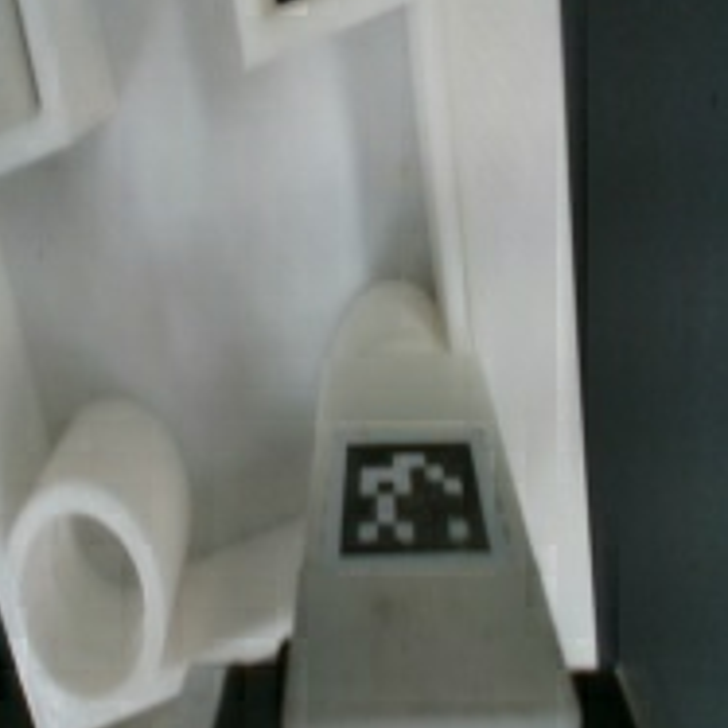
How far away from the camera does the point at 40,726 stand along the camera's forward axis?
0.139 m

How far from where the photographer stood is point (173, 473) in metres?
0.151

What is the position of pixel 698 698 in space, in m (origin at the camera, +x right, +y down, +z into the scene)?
(0.099, 0.056, 0.179)

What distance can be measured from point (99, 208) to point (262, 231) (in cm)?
3.7

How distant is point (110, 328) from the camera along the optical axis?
14.8 centimetres

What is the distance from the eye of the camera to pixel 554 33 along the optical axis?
11.3 centimetres

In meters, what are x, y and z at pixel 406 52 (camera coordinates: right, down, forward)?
(0.010, -0.039, 0.139)

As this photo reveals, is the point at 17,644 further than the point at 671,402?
No

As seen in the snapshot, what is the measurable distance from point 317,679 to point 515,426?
0.238ft

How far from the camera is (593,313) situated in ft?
0.507

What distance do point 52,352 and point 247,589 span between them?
0.184 ft

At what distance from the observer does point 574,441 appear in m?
0.129

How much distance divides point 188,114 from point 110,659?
73 mm

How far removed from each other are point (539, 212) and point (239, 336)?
72 mm

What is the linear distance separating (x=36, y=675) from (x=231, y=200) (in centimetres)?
7.3

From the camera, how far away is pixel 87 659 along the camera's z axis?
14.3cm

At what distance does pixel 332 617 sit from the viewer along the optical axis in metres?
0.071

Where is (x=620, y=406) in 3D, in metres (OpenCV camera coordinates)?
(0.067, 0.006, 0.160)

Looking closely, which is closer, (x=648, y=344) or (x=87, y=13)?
(x=87, y=13)

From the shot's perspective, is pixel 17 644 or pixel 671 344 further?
pixel 671 344

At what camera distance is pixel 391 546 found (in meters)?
0.079
